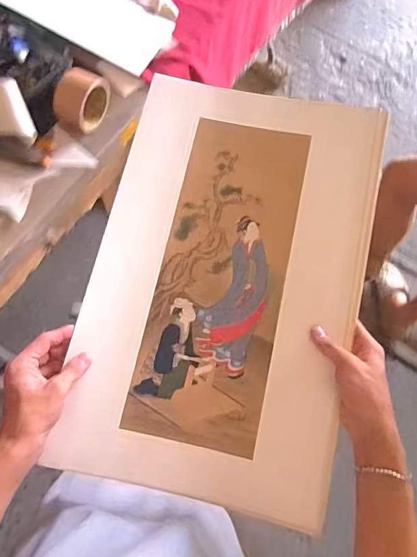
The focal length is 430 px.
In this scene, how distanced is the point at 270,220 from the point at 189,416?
251mm

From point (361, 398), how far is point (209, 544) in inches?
8.38

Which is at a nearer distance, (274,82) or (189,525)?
(189,525)

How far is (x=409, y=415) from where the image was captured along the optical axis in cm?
149.8

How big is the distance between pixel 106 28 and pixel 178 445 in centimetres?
71.8

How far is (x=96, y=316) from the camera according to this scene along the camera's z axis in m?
0.511

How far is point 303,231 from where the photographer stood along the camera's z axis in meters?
0.536

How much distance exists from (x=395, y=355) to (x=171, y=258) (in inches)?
48.65

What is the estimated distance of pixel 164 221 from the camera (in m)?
0.545

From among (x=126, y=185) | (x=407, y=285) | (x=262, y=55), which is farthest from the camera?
(x=262, y=55)

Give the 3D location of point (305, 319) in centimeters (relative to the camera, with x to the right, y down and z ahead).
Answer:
(11.4, 4.7, 51.9)

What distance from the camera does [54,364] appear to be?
50.6 cm

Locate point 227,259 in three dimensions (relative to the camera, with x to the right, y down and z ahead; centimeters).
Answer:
(2.4, -2.4, 54.1)

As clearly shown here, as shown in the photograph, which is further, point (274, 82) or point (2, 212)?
point (274, 82)

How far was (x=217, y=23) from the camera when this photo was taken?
2.702ft

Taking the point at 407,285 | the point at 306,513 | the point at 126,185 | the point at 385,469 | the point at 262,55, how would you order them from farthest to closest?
the point at 262,55 > the point at 407,285 > the point at 126,185 > the point at 306,513 > the point at 385,469

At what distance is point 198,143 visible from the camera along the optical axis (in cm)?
56.2

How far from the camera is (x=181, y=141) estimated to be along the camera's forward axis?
1.849 feet

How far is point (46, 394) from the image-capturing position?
43.8cm

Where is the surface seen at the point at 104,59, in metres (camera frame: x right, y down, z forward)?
(-0.188, -0.396, 0.747)

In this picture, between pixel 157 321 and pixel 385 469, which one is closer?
pixel 385 469

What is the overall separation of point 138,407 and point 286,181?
326 mm

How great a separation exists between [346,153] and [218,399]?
33.9cm
